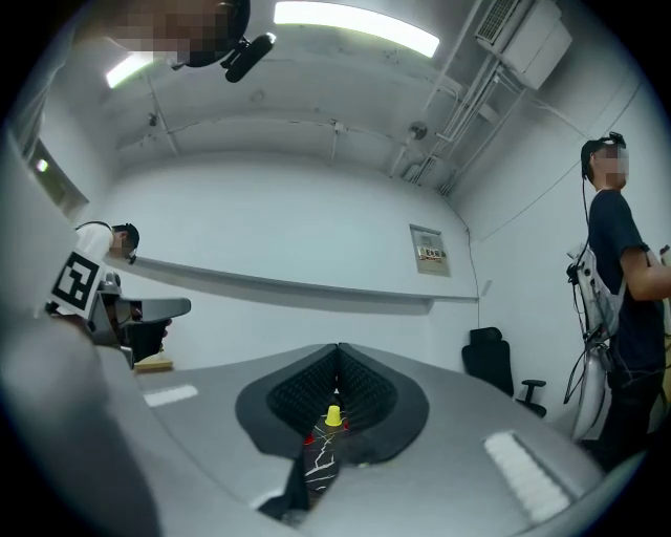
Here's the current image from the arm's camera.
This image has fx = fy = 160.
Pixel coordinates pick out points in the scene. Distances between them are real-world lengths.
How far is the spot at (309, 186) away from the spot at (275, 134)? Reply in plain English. Close to 2.8 feet.
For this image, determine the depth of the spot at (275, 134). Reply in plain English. It's 4.8 feet away.
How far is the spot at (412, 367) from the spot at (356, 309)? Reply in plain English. I get 4.0 feet.
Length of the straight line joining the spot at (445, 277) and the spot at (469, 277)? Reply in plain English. roughly 1.3 feet
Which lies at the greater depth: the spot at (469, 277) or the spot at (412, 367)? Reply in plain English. The spot at (469, 277) lies farther out.
